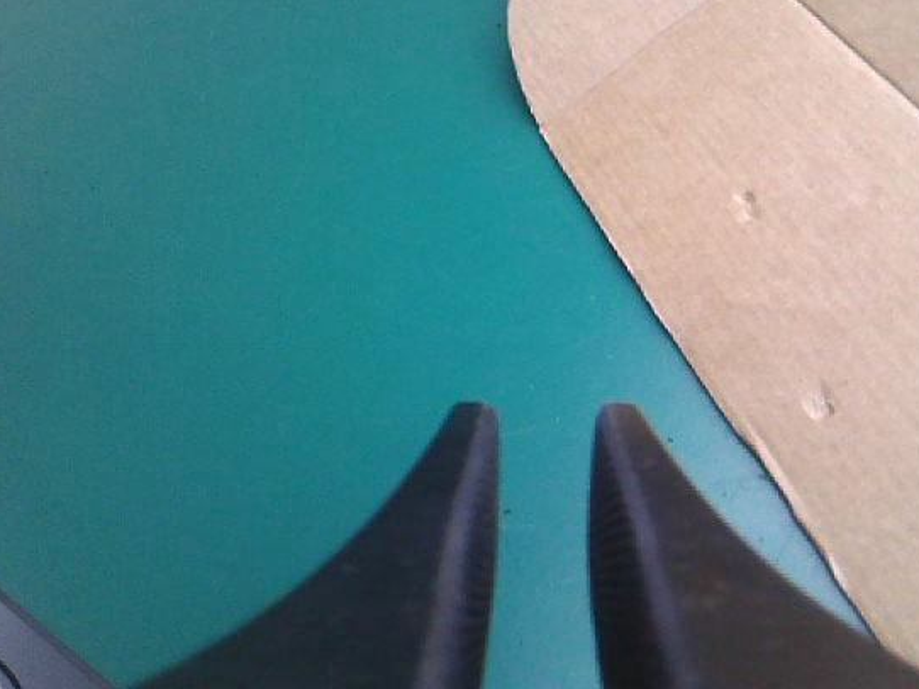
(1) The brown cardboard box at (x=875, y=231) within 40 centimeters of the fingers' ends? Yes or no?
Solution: yes
